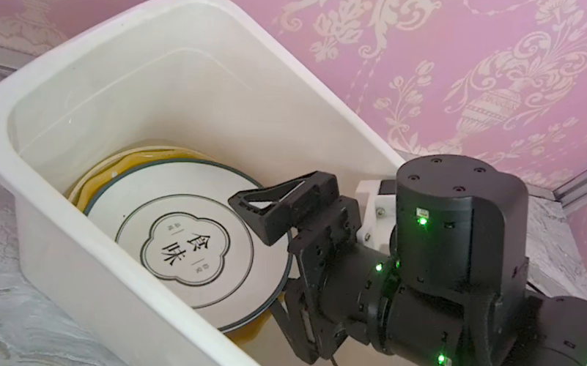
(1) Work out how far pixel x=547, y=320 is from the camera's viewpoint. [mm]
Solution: Around 259 millimetres.
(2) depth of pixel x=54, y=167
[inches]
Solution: That's 16.0 inches.
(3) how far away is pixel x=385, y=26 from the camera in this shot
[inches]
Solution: That's 21.6 inches.
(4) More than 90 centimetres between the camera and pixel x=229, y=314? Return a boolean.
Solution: false
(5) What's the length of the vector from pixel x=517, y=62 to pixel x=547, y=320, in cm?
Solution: 43.9 centimetres or so.
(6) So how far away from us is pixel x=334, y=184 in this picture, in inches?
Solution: 14.1 inches or so.
